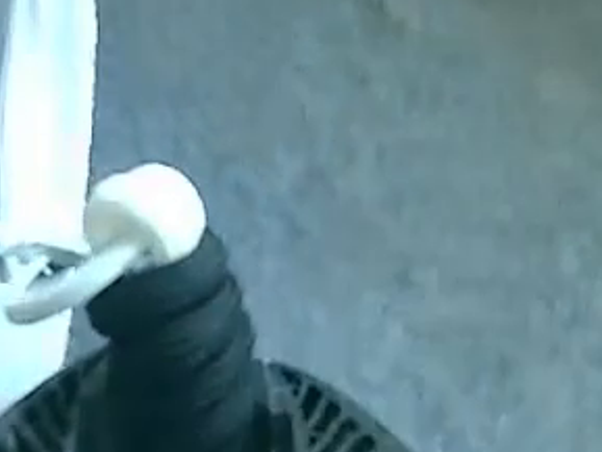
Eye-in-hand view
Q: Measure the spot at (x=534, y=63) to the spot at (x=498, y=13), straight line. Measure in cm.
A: 2.6 cm.
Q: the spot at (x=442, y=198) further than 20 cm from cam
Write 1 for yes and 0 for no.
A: 1
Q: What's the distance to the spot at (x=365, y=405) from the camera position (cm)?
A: 32.7 cm.
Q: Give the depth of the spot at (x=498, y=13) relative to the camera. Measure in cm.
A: 39.5 cm.
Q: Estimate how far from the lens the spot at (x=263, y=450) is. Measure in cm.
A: 12.0 cm.
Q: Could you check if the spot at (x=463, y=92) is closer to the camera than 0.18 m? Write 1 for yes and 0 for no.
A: 0
